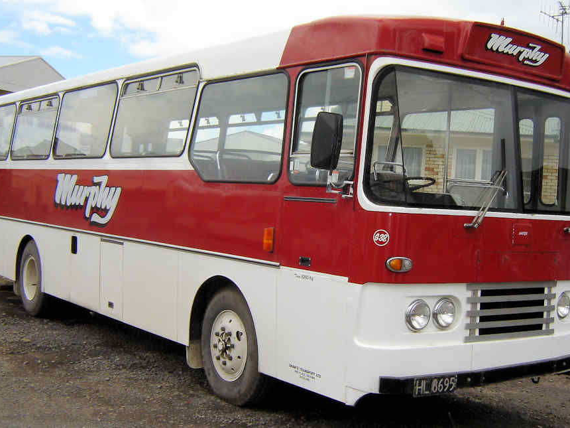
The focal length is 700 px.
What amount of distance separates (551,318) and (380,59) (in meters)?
2.50

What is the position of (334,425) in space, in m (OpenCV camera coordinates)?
(0.40, 1.69, 5.60)

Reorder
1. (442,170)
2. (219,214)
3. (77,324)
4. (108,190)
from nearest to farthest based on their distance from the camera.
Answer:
1. (442,170)
2. (219,214)
3. (108,190)
4. (77,324)

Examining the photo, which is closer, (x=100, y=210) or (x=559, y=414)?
(x=559, y=414)

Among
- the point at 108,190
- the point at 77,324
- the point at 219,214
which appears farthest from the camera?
the point at 77,324

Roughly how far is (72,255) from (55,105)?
91.9 inches

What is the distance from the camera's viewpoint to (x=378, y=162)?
16.0 feet

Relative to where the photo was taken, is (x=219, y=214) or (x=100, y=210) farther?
(x=100, y=210)

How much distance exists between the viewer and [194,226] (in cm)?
657

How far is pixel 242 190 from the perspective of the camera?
19.7 feet

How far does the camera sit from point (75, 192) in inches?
352

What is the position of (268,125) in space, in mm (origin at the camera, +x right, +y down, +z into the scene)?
(-141, -743, 5856)

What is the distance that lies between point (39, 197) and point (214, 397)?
16.1 feet

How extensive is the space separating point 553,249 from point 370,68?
2.13 m

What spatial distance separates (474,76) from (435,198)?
1.01 metres

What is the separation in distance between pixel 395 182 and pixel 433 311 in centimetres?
94

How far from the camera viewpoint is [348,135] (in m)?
5.00

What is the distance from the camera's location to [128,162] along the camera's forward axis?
25.7ft

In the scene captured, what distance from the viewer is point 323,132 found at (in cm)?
478

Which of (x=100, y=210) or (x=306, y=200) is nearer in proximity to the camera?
(x=306, y=200)

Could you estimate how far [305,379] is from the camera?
521cm

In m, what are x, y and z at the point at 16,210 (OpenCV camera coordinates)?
(-4.06, -0.06, 10.66)

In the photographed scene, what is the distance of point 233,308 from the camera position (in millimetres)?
6085
